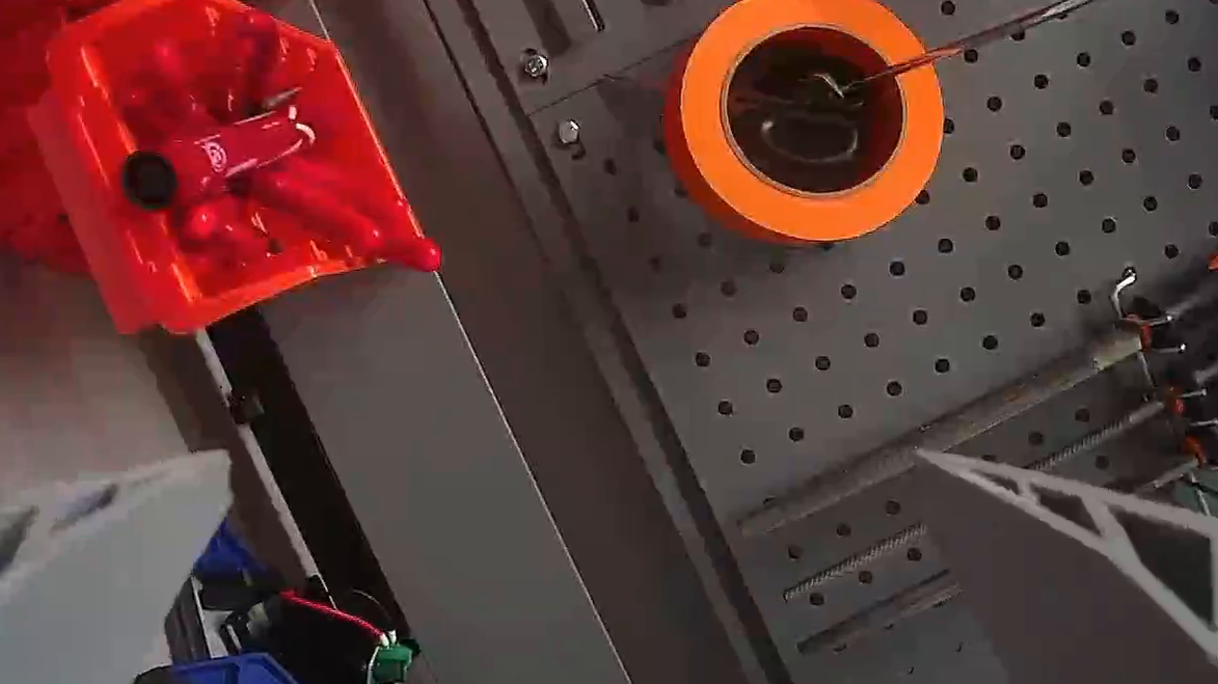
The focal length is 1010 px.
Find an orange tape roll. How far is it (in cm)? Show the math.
Pixel: (791, 159)
Edge pixels: (665, 114), (943, 114)
Size in the image = 943 - 665 = 278 px
Actual size ≈ 12.4 cm
Depth = focal length · actual size / size in the image = 1010 · 12.4 / 278 = 45.1 cm
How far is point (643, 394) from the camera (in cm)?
48.0
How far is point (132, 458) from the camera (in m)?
0.442
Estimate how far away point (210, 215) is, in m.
0.305
